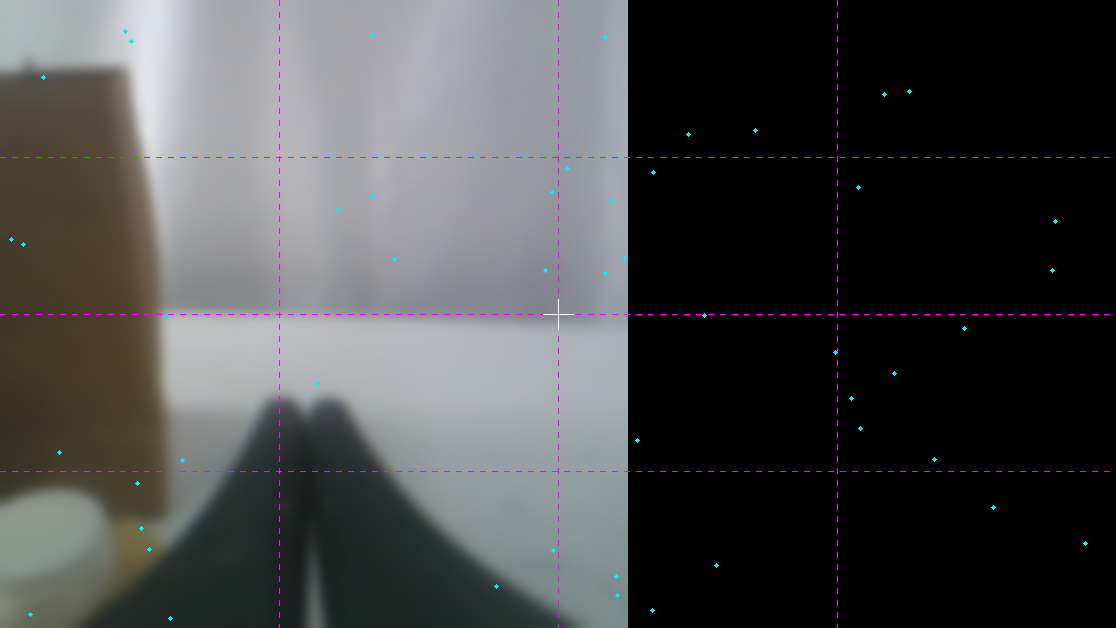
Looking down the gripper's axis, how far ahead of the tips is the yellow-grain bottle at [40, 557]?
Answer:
About 0.059m.
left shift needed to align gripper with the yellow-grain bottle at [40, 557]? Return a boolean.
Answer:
True
